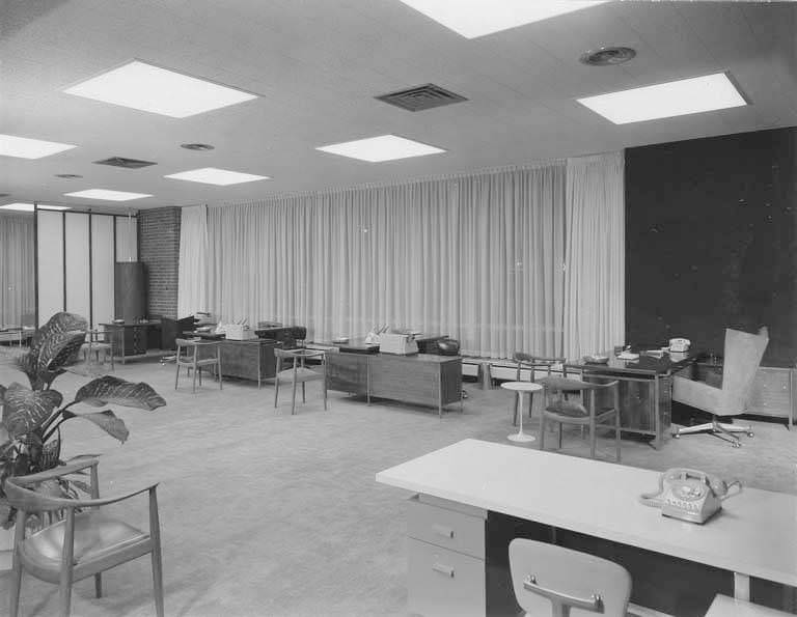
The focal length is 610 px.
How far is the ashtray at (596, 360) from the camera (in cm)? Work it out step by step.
Edges: (583, 359), (609, 359)
Physical span ≈ 24.7 cm
Span in pixels = 609 - 583 = 26 px
Depth = focal length * physical span / span in pixels = 610 * 24.7 / 26 = 579.5 cm
